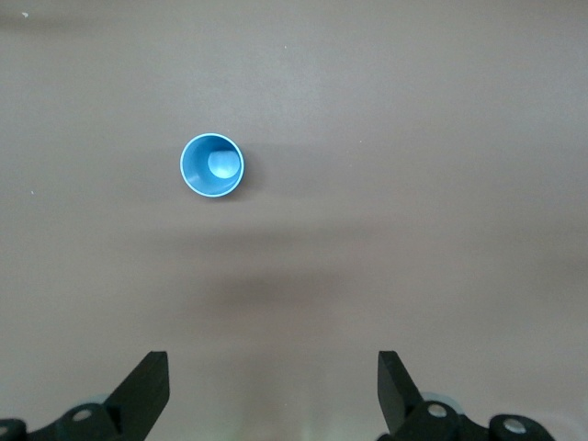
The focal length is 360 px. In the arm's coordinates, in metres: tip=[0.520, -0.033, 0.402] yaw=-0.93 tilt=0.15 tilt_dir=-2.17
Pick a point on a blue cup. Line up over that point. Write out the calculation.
Blue cup: at (211, 161)
Going straight down, the gripper lands at: (276, 205)
Gap right in the image: about -0.096 m
Gap up in the image: about 0.070 m
Image right, in the arm's axes = (cos(yaw), sin(yaw)) = (cos(-0.93), sin(-0.93)) = (0.598, -0.802)
Image up, in the arm's axes = (-sin(yaw), cos(yaw)) = (0.802, 0.598)
Move = gap right * image right + gap up * image up = -0.096 * (0.598, -0.802) + 0.070 * (0.802, 0.598) = (-0.001, 0.119) m
Target = tip + move = (0.520, -0.033) + (-0.001, 0.119) = (0.519, 0.086) m
Distance to move = sqrt((-0.001)^2 + 0.119^2) = 0.119 m
Already lined up (within 0.02 m)? 0.119 >= 0.02, so no
